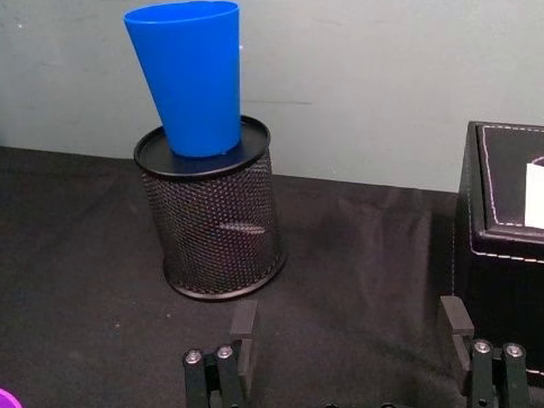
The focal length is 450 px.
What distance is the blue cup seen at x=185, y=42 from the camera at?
about 22.4 cm

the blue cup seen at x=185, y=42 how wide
about 5.0 cm

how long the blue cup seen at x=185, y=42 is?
about 9.4 cm

